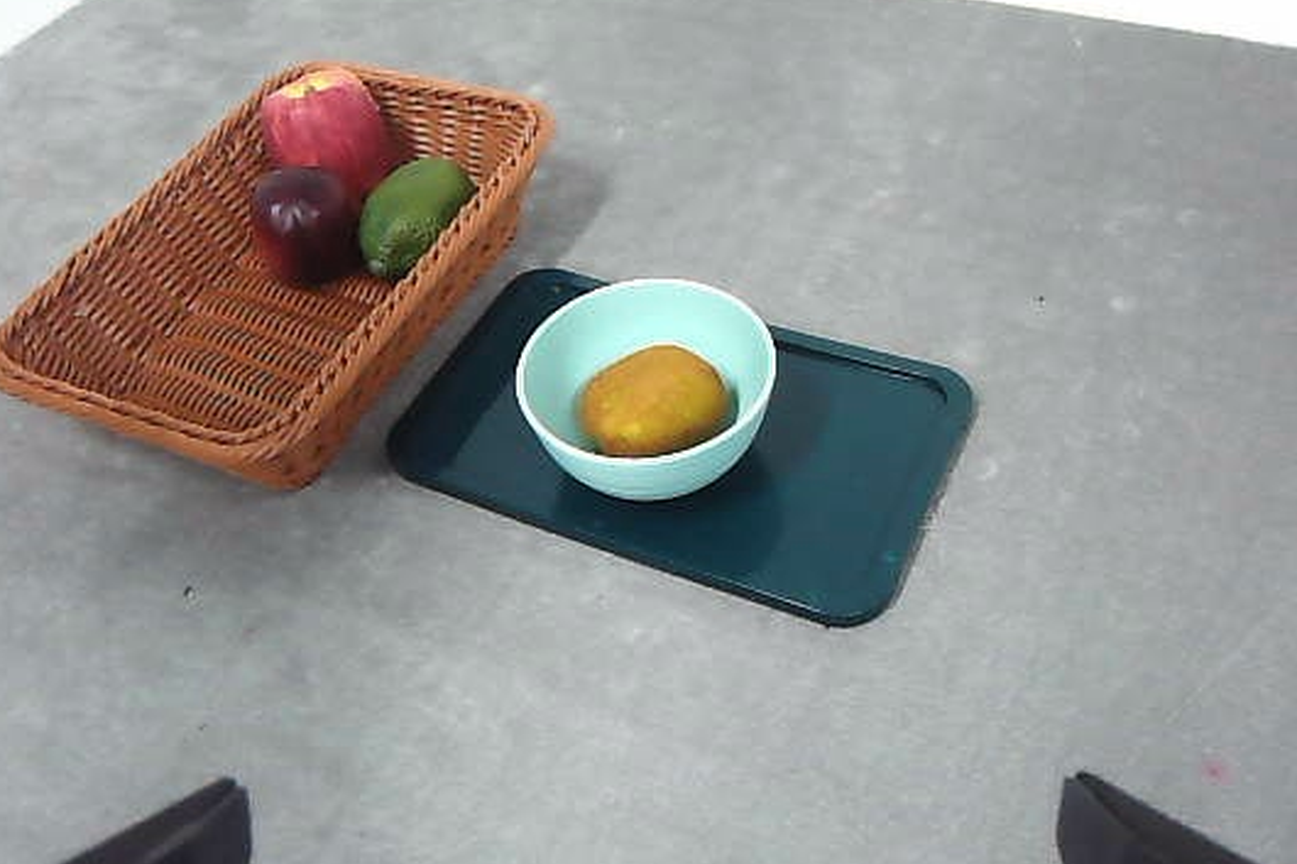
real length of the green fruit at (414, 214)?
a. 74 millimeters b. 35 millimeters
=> a
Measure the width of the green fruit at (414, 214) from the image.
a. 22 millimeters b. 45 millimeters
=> b
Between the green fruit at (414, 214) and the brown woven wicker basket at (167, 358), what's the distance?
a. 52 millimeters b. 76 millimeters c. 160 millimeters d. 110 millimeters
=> c
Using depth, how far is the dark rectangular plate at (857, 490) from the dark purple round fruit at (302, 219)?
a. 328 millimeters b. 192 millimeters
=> a
